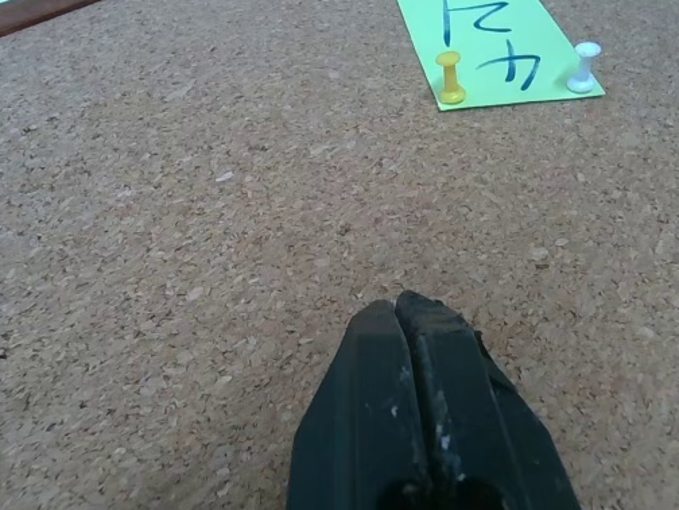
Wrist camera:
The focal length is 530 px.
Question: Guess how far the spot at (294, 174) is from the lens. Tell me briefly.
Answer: That's 13.6 centimeters.

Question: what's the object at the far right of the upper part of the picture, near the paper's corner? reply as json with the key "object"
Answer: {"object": "white pushpin"}

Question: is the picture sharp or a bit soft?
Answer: a bit soft and grainy

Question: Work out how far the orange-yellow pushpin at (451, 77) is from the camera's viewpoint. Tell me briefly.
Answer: Approximately 15.1 centimeters.

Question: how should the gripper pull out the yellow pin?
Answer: grip it by its plastic head and pull straight out from the board so the paper doesn't tear.

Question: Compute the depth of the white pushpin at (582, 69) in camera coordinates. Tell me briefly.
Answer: The white pushpin at (582, 69) sits about 15.4 centimeters away.

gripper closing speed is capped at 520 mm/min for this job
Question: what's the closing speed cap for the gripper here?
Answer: the closing speed is capped at 520 mm/min.

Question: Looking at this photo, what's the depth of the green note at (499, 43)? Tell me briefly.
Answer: Depth: 17.7 centimeters.

